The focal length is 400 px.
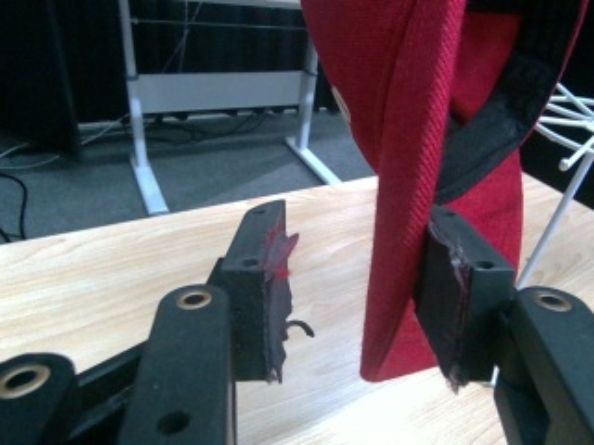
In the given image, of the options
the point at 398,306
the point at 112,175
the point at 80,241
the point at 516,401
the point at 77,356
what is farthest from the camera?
the point at 112,175

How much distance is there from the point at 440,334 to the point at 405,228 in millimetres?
23

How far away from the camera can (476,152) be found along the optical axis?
13.9cm

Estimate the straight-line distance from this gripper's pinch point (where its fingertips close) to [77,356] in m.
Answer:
0.282

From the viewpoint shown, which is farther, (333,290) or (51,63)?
(51,63)

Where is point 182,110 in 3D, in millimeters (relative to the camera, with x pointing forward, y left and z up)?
(1653, 461, 455)

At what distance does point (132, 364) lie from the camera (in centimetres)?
6.8

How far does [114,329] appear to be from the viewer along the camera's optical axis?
0.328 metres

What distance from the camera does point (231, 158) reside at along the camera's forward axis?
1889mm

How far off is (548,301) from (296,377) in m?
0.266

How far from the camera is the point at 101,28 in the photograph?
173.3 cm

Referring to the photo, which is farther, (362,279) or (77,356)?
(362,279)

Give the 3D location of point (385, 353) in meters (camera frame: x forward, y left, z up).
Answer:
(0.107, -0.024, -0.035)

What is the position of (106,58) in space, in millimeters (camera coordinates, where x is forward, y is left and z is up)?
(1806, 839, 726)

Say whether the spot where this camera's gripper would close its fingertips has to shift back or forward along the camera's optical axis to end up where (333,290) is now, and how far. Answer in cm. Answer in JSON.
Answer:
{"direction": "forward", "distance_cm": 28.4}

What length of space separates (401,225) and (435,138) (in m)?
0.020

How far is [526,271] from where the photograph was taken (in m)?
0.314

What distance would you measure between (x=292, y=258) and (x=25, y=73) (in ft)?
4.660

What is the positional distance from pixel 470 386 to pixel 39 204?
1.559m

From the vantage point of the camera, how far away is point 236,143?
6.660ft

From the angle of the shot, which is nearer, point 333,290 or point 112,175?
point 333,290

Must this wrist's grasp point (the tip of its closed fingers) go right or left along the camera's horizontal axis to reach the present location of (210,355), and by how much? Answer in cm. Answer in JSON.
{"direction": "left", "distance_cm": 2.1}

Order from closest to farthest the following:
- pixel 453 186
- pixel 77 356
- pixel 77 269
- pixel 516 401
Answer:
pixel 516 401 < pixel 453 186 < pixel 77 356 < pixel 77 269

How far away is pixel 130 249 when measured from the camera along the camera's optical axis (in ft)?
1.341

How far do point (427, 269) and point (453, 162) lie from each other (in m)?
0.069

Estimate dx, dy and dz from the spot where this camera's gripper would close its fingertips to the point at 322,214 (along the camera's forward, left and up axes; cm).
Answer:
(39.2, -2.3, 0.6)

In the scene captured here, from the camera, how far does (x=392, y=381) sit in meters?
0.314
